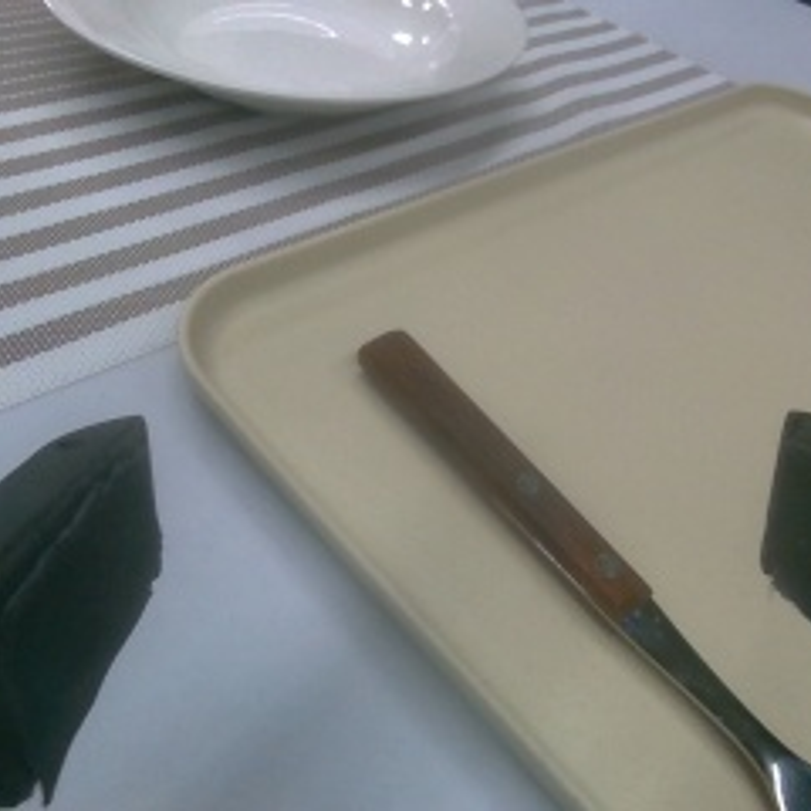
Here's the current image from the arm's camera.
### From the camera's point of view, is the brown riveted wooden handle at pixel column 417, row 383 or the white plate at pixel column 282, row 55 farther away?
the white plate

### How much is the distance from the white plate at pixel column 282, row 55 to the brown riveted wooden handle at pixel column 417, row 383? A rough figure will do.
0.22 m

### How long is the brown riveted wooden handle at pixel column 417, row 383? A rough figure will do.
0.10 m

